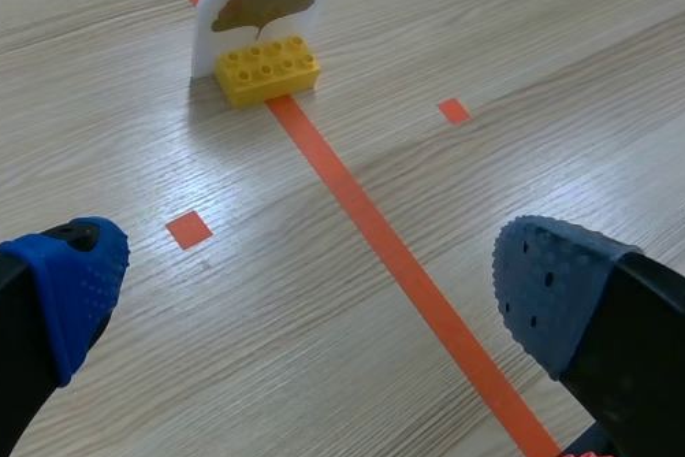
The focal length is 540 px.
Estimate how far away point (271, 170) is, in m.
0.34
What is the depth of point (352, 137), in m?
0.37
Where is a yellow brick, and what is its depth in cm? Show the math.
Pixel: (261, 71)
Opposite edges: (221, 83), (313, 57)
Size in pixels = √((313 - 221)² + (83 - 57)²) = 96 px
Actual size ≈ 6.7 cm
Distance = focal length · actual size / size in pixels = 540 · 6.7 / 96 = 37.7 cm
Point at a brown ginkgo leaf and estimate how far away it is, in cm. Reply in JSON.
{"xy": [265, 2], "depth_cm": 33.0}
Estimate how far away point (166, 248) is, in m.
0.31
